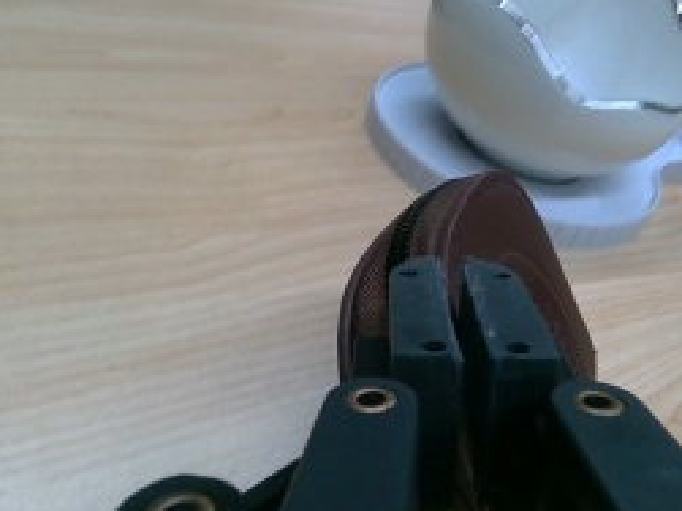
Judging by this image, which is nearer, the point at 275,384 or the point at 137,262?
the point at 275,384

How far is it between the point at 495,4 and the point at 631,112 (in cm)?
7.3

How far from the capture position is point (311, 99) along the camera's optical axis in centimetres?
33.4

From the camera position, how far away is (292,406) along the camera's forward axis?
0.597ft

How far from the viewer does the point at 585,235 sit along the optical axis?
0.274 meters

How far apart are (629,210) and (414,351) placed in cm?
25.7

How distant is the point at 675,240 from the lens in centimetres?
30.5

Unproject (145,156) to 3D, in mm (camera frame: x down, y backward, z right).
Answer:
(-42, -261, -83)

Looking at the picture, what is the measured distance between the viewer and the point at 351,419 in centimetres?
6.8

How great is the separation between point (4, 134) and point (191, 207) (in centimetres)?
8.3

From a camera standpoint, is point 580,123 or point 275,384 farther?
point 580,123

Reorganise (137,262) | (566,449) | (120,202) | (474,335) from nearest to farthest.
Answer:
1. (566,449)
2. (474,335)
3. (137,262)
4. (120,202)

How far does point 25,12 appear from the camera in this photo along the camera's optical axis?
0.335 metres

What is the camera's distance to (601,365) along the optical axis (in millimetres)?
222

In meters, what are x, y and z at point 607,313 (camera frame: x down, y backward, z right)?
(0.025, -0.247, 0.116)

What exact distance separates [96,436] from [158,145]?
5.69 inches

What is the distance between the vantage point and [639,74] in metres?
0.304
